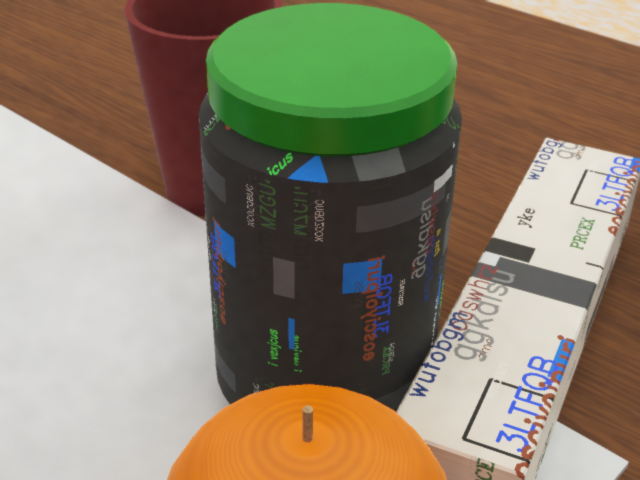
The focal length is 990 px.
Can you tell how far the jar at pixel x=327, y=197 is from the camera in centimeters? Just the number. 27
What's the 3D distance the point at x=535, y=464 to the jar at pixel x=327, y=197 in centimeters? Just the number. 11
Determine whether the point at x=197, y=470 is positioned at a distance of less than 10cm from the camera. no
